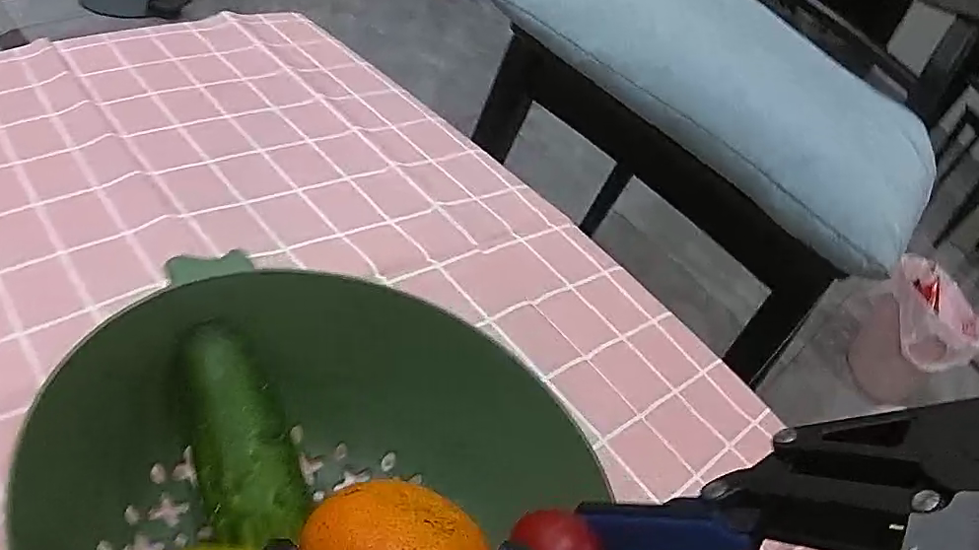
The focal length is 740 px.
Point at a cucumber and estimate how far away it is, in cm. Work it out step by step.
Location: (256, 501)
Edge pixels: (192, 450), (286, 420)
Size in the image = sqrt((286 - 192)**2 + (450 - 420)**2) = 99 px
Actual size ~ 3.5 cm
Distance from the camera = focal length * actual size / size in the image = 740 * 3.5 / 99 = 26.2 cm
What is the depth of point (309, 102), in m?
0.52
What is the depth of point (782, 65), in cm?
61.9
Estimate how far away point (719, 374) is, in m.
0.45
